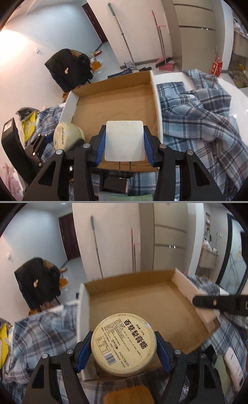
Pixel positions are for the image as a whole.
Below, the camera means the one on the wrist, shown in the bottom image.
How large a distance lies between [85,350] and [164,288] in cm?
22.0

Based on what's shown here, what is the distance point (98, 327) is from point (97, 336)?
0.034 feet

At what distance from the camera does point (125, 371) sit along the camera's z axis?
0.236 feet

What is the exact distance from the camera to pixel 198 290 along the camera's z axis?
0.516 feet

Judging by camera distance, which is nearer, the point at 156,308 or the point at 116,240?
the point at 156,308

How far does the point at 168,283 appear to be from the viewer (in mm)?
231

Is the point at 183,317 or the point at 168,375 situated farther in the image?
the point at 183,317

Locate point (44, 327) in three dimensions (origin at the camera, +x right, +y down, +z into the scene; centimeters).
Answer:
(-15.8, 4.0, 13.7)

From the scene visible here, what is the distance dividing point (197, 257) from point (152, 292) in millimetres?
1677

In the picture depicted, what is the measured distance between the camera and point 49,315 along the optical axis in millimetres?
175

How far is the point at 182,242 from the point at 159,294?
123.1cm

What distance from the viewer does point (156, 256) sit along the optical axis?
983mm

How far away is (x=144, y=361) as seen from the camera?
75 mm

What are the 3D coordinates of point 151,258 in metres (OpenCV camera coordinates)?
(0.356, -0.616, 1.062)

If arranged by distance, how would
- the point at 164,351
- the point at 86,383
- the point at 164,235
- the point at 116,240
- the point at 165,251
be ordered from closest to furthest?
the point at 164,351 → the point at 86,383 → the point at 164,235 → the point at 165,251 → the point at 116,240

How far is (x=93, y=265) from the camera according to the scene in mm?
1332

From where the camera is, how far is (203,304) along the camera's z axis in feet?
0.308

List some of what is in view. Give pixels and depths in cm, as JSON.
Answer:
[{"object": "shallow cardboard box", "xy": [155, 301], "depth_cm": 19.4}, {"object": "round tin", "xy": [123, 345], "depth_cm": 8.5}]
